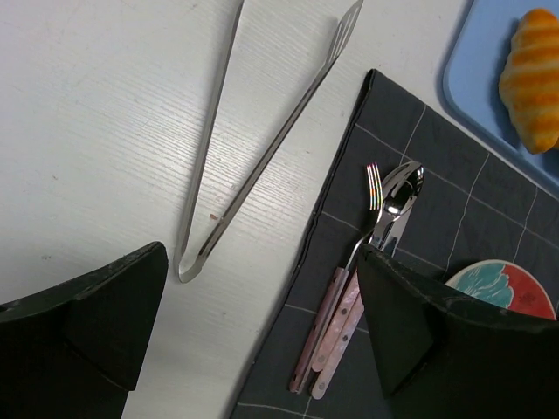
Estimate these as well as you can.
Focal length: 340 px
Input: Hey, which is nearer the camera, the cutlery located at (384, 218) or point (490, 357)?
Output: That's point (490, 357).
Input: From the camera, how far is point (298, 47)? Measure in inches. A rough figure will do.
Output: Somewhere near 12 in.
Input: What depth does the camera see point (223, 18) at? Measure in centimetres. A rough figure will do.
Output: Depth: 28 cm.
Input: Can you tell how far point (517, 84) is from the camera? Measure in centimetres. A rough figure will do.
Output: Approximately 36 cm.
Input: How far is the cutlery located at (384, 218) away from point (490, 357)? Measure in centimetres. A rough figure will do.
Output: Just about 27 cm.
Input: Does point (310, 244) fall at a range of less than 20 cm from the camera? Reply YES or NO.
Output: NO
